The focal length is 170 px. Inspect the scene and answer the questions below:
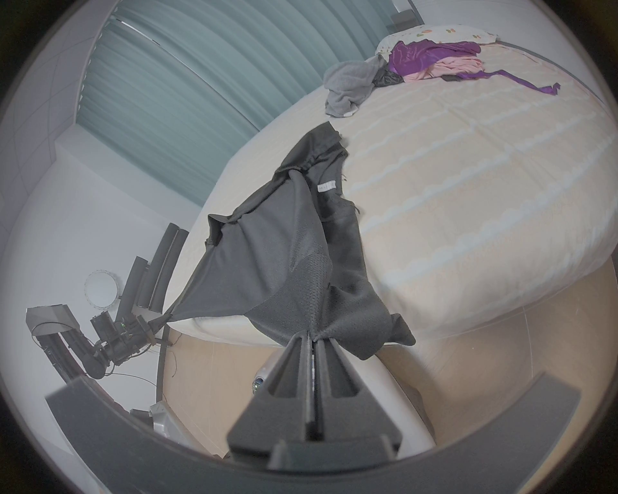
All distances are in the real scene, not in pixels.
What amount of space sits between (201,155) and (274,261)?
82.80 inches

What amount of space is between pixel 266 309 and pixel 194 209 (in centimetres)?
283.7

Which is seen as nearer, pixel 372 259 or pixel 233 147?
pixel 372 259

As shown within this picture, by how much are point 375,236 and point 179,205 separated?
9.233 feet

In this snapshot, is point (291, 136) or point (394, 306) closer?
point (394, 306)

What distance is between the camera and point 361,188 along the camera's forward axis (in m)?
0.236

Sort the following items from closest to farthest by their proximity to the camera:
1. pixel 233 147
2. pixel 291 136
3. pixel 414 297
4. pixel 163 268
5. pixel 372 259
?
pixel 414 297 → pixel 372 259 → pixel 291 136 → pixel 233 147 → pixel 163 268

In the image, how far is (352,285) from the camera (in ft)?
0.525

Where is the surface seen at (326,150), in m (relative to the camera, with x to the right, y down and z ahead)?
(0.037, -0.200, 0.313)

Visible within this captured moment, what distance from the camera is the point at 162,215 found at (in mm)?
1839

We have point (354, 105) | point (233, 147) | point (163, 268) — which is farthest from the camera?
point (163, 268)

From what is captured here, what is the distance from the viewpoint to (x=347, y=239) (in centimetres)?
20.5

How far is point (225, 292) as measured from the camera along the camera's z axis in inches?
12.23

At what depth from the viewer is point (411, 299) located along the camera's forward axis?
0.141 metres

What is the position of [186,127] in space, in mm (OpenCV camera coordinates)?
(-1296, -1275, 1274)

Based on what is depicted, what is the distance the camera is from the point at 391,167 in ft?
0.718

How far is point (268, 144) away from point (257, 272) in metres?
0.699

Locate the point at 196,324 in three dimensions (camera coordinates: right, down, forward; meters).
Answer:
(-0.315, 0.217, 0.390)

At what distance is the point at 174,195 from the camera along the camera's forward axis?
2016 mm

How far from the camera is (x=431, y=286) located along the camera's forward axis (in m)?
0.133

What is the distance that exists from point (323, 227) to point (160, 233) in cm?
278.8

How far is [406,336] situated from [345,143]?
35.6 cm

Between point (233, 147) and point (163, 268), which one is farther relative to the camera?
point (163, 268)
